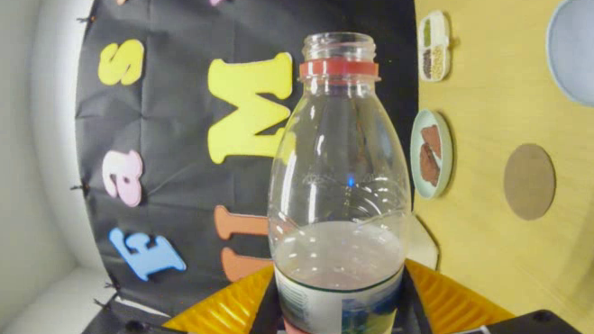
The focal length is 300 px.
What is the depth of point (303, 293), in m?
0.102
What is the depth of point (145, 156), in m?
0.826
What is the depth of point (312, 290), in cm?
10.0
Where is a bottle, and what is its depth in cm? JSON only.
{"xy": [341, 193], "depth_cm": 10.0}
